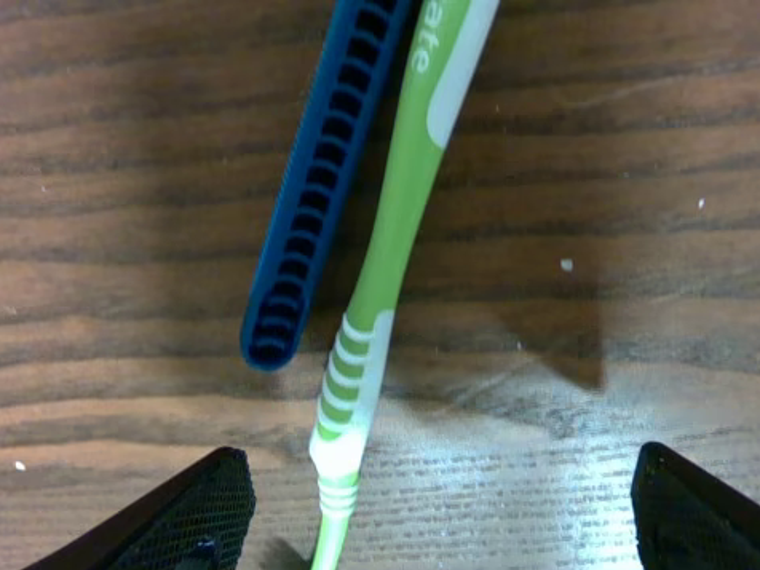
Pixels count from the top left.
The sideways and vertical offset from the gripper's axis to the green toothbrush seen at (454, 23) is 0.5cm right and 7.4cm up.
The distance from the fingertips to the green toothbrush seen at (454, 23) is 7.8cm.
